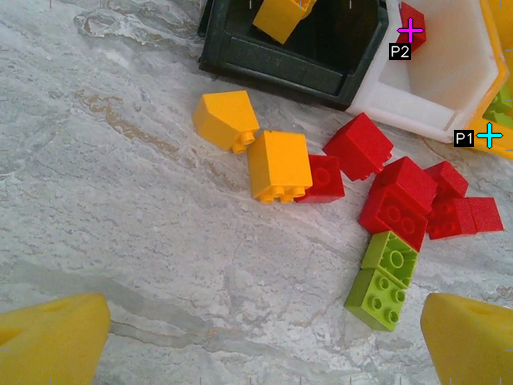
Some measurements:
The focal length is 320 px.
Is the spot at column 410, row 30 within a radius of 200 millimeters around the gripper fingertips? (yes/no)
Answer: no
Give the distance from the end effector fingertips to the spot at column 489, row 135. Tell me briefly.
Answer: roughly 319 millimeters
